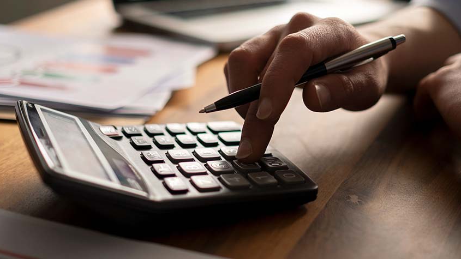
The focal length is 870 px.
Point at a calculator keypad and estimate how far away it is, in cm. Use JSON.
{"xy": [203, 157], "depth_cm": 52.3}
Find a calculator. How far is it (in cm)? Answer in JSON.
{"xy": [156, 164], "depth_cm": 50.1}
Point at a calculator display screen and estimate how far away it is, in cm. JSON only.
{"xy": [74, 146], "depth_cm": 48.6}
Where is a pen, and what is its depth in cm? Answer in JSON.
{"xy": [314, 71], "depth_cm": 56.5}
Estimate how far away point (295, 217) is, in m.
0.50
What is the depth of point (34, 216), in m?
0.49
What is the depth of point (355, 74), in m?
0.59
